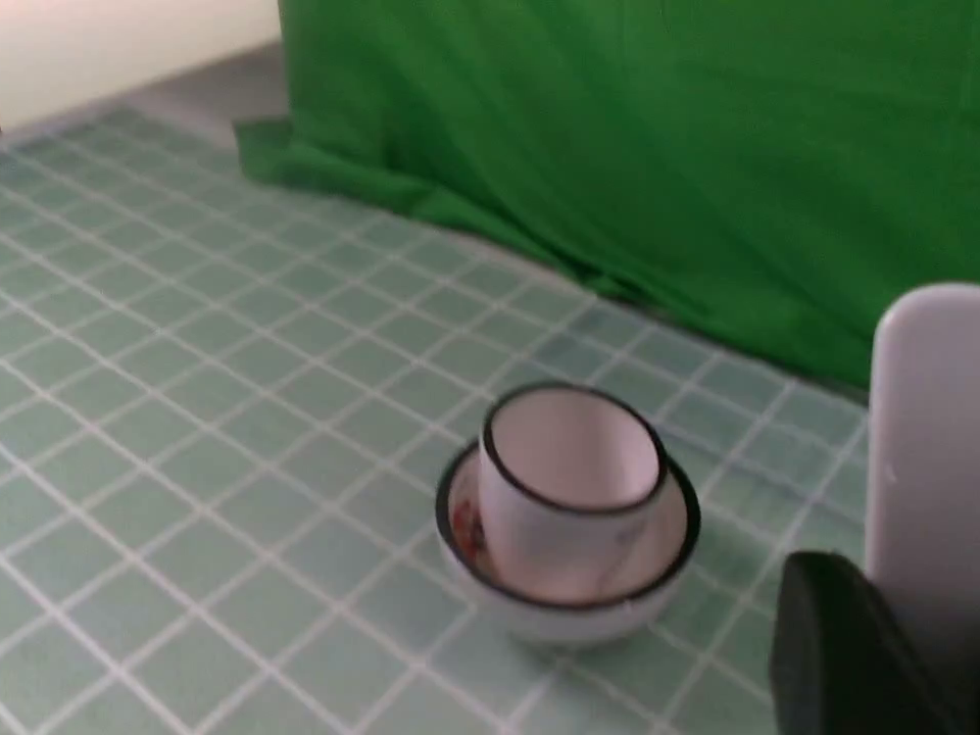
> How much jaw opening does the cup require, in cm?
7.4 centimeters
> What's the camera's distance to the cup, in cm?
40.8 centimeters
